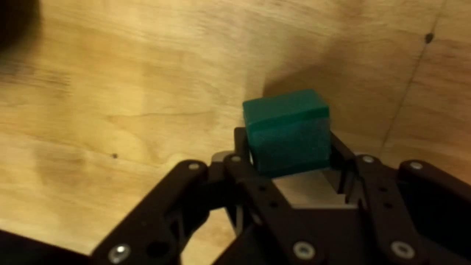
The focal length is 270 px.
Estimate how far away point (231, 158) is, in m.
0.125
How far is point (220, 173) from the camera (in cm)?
12.1
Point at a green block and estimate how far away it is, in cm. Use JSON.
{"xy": [288, 103], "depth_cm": 14.8}
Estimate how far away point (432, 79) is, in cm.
18.0
